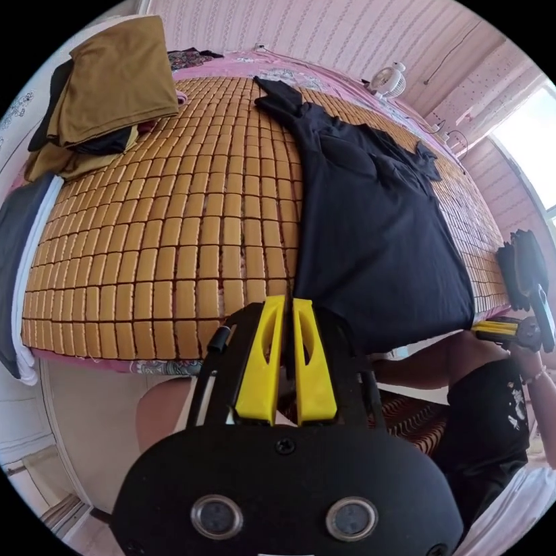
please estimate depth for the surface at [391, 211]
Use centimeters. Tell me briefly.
About 33.6 cm.
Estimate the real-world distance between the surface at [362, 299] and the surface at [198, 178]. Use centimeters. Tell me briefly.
I'd say 31.1 cm.
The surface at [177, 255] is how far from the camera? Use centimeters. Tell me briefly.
Depth: 22.5 cm.
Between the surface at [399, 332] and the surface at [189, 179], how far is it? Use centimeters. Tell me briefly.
It comes to 40.9 cm.
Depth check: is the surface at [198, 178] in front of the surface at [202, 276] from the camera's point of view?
Nope.
